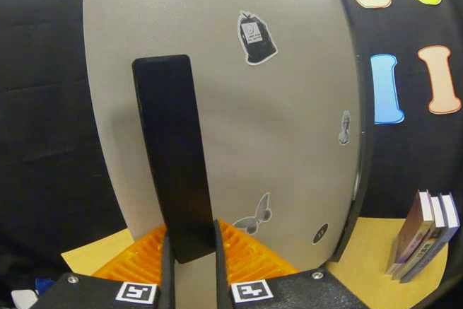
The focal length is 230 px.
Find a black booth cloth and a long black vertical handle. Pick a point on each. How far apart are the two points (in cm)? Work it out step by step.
Black booth cloth: pixel (11, 158), depth ≈ 75.3 cm
Long black vertical handle: pixel (162, 73), depth ≈ 11.4 cm
Difference across the image ≈ 81.8 cm
Depth difference = 75.3 − 11.4 = 63.9 cm
Distance = √(difference across the image² + depth difference²) = √(81.8² + 63.9²) = 103.8 cm
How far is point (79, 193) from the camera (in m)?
0.94
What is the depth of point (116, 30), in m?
0.12
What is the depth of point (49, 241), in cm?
82.1
